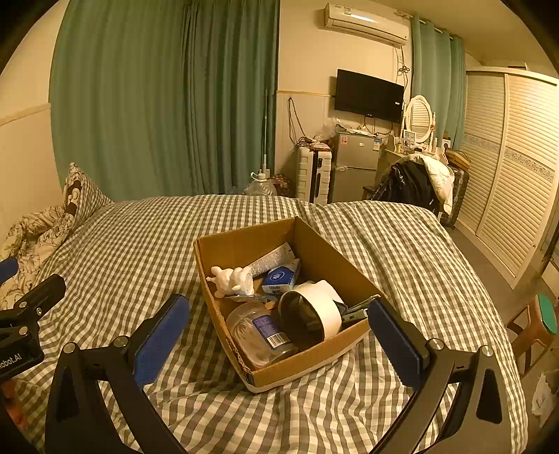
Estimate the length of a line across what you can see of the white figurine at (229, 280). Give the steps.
True span ≈ 4.2 cm
Endpoints: (228, 268), (231, 294)
Apparent span = √((231 − 228)² + (294 − 268)²) = 26 px
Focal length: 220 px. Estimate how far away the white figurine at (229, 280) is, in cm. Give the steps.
Depth = focal length × true span ÷ apparent span = 220 × 4.2 ÷ 26 = 35.5 cm
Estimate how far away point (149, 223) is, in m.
0.521
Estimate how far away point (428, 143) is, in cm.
175.9
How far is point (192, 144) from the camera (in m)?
1.943
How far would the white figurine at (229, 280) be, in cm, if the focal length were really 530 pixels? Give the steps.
Depth = focal length × true span ÷ apparent span = 530 × 4.2 ÷ 26 = 85.6 cm
